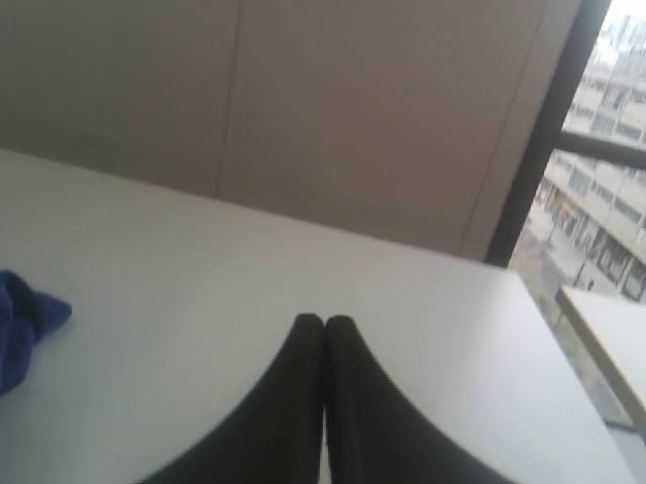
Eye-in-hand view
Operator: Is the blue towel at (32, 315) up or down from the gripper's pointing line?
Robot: down
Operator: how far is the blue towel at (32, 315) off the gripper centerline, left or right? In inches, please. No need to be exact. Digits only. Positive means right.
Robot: -9
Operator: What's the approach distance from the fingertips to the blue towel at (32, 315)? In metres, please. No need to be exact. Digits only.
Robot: 0.26
